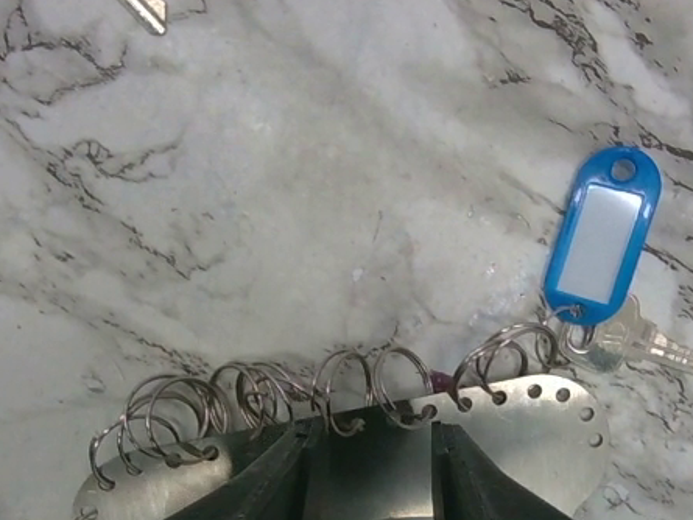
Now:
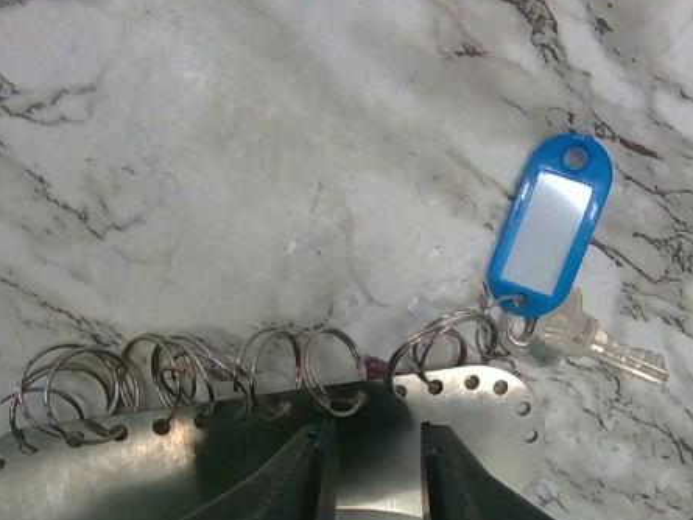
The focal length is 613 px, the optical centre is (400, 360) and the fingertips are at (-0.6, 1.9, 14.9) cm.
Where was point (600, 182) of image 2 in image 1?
[649, 191]
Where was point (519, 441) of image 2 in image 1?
[584, 446]
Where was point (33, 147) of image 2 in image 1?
[126, 202]
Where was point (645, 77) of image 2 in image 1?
[688, 84]
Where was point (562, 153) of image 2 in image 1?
[610, 165]
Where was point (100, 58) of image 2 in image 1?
[180, 119]
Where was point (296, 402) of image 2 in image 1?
[368, 418]
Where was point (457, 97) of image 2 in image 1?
[504, 122]
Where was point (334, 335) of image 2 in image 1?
[401, 354]
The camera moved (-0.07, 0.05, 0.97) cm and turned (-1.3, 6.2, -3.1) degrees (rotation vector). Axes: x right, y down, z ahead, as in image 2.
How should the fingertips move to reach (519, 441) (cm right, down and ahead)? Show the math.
Match in image 1: (584, 446)
Lens distortion: small, but the point shifts too little to triangulate reliably
Depth ≈ 17.3 cm
Right of the camera = (x - centre x) · depth / focal length = (519 - 400) · 17.3 / 613 = 3.4 cm
Down from the camera = (y - centre y) · depth / focal length = (441 - 360) · 17.3 / 613 = 2.3 cm
From the fingertips = (right, down, depth) - fingertips = (3.4, 2.3, 17.3) - (-0.6, 1.9, 14.9) = (4.0, 0.4, 2.4) cm
Between the fingers? no
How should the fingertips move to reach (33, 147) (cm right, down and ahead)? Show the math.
Match in image 1: (126, 202)
Lens distortion: small, but the point shifts too little to triangulate reliably
Depth ≈ 14.5 cm
Right of the camera = (x - centre x) · depth / focal length = (33 - 400) · 14.5 / 613 = -8.7 cm
Down from the camera = (y - centre y) · depth / focal length = (147 - 360) · 14.5 / 613 = -5.0 cm
From the fingertips = (right, down, depth) - fingertips = (-8.7, -5.0, 14.5) - (-0.6, 1.9, 14.9) = (-8.1, -6.9, -0.4) cm
Between the fingers? no
